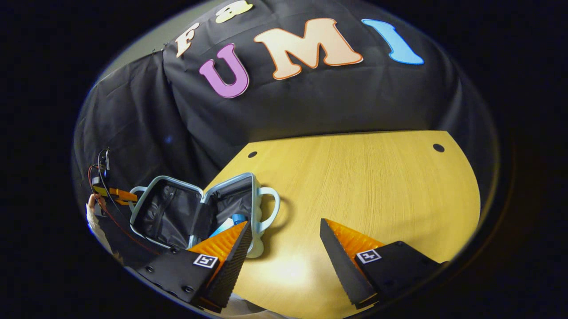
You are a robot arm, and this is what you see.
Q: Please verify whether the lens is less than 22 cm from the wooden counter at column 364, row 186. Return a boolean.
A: False
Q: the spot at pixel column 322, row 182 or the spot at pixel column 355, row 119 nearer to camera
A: The spot at pixel column 322, row 182.
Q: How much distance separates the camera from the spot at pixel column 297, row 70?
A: Roughly 43.0 cm.
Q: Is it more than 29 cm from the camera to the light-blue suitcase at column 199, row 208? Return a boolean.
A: True
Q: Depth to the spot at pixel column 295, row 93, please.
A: Roughly 50.6 cm.
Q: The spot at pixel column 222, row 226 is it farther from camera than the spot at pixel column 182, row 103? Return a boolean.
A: False
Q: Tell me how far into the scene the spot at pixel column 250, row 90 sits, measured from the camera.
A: Roughly 54.0 cm.
